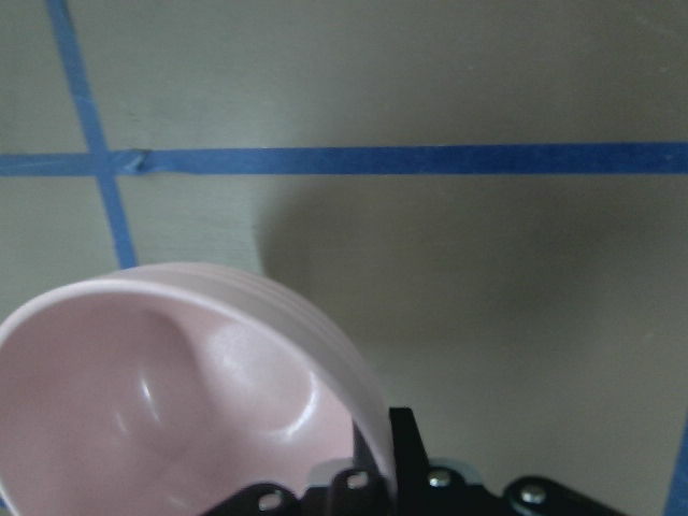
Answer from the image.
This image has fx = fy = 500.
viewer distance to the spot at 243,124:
185 millimetres
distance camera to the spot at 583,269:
173 millimetres
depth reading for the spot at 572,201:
165 millimetres
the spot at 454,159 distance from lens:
170 millimetres
